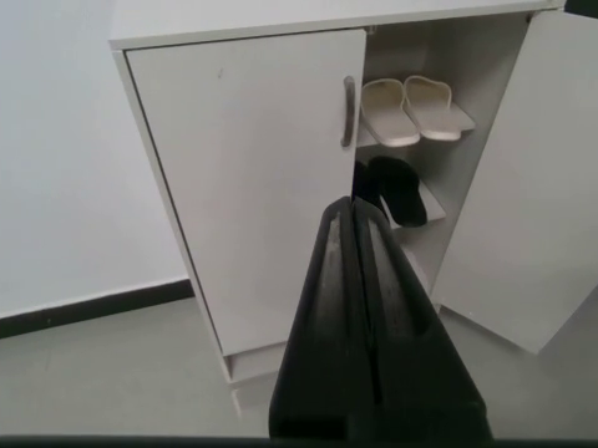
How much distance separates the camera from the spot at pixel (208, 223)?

56.5 centimeters

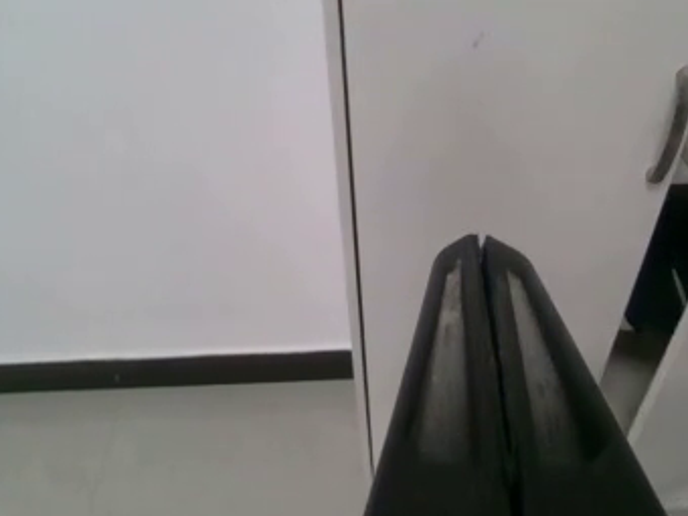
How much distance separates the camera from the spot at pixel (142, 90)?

76.9 centimeters

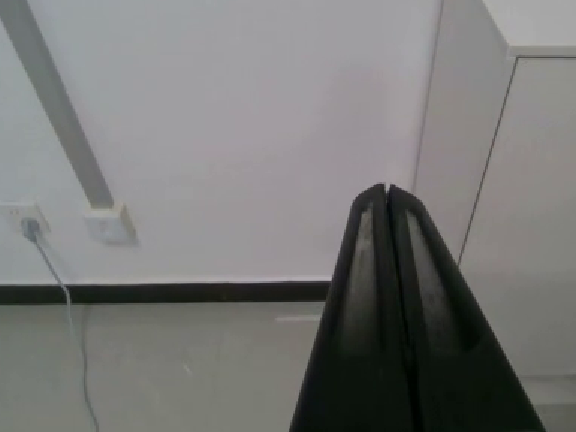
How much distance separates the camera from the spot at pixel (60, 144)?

83.8 centimeters

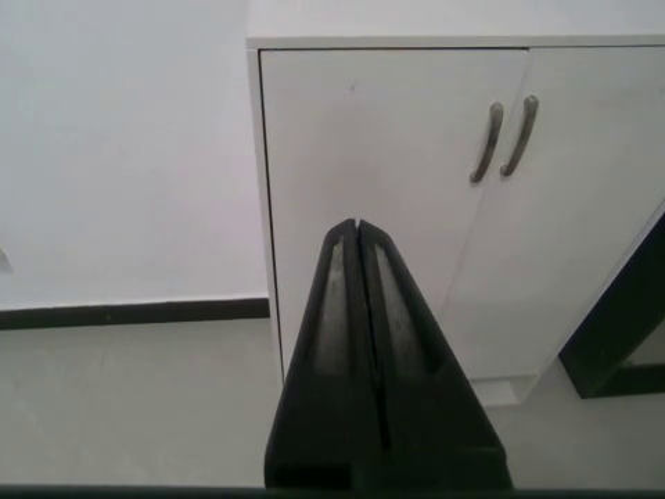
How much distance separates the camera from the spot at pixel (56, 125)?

71.4 centimeters

